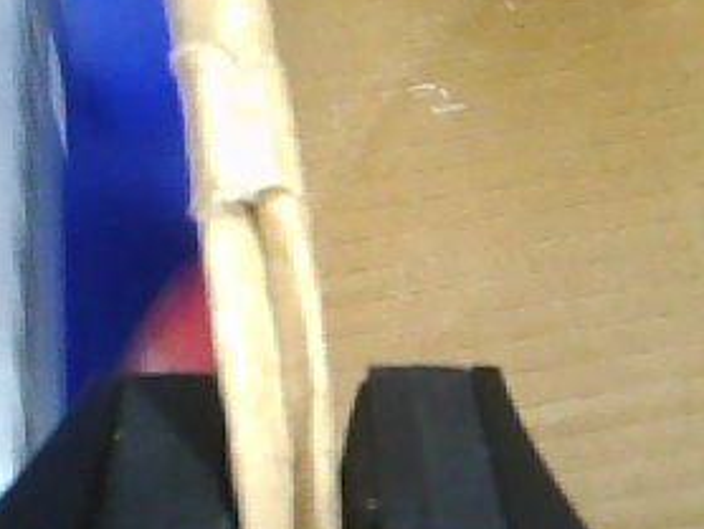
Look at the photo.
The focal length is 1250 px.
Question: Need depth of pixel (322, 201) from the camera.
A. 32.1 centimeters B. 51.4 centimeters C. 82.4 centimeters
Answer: A

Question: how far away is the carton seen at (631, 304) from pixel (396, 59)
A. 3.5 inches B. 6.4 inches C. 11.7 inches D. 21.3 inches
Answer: A

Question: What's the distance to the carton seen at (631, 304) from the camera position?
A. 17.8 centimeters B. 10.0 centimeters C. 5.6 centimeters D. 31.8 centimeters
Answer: D

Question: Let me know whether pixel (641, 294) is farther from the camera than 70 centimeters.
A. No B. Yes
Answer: A

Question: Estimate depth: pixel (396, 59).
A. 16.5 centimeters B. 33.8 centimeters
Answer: B

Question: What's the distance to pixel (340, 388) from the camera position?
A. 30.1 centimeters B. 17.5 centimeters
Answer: A

